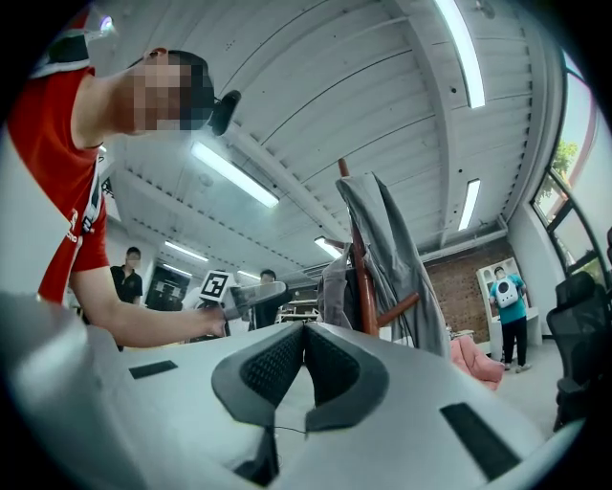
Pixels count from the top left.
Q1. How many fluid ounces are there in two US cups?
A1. 16 US fluid ounces.

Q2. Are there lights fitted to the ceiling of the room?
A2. Yes, there are.

Q3. what's the real distance the pole near (361,278) to the spot at pixel (248,262)
A3. 452 centimetres

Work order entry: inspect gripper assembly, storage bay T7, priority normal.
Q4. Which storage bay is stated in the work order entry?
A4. Bay T7.

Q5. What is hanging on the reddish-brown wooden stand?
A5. Grey fabric is hanging on the reddish-brown wooden stand.

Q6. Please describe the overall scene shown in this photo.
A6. The photo shows a fisheye view of a bright indoor room with a white ceiling, long lights and a brick wall in the background. A person in a red top stands close by on the left, holding a device with a black-and-white square marker, while other people stand farther back. Dark gripper jaws are visible in the foreground, with a wooden stand draped in grey fabric beyond them.

